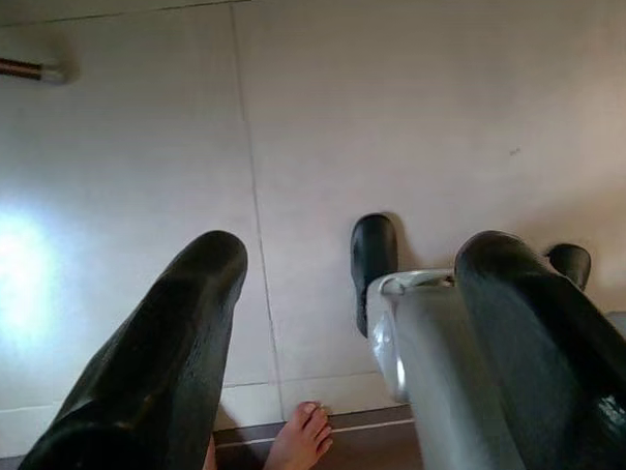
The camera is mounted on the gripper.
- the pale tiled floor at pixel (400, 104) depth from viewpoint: 60 centimeters.
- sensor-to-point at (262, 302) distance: 67 centimeters.
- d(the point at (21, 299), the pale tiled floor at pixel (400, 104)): 68 centimeters.
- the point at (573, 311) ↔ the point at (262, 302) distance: 62 centimeters.
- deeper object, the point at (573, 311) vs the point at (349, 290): The point at (349, 290).
